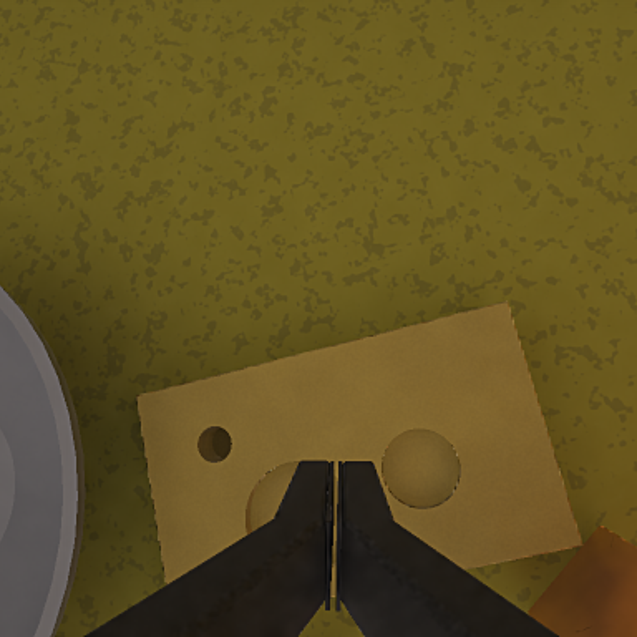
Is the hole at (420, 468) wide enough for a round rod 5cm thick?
No.
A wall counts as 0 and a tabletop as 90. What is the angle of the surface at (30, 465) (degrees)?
60
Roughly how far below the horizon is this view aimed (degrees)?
76
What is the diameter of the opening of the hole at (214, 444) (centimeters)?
1
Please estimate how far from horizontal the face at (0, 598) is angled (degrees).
31
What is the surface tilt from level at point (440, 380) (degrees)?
0
